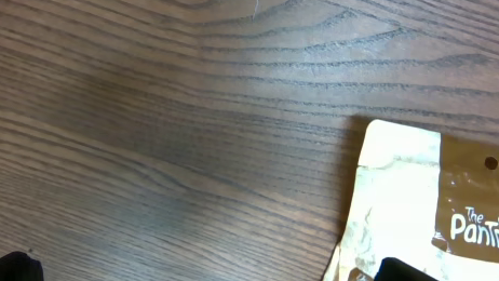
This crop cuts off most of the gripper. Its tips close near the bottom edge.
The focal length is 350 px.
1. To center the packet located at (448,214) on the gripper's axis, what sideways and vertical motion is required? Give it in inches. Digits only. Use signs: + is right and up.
(+5.3, -1.7)
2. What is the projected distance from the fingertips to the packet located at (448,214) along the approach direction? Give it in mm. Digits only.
85
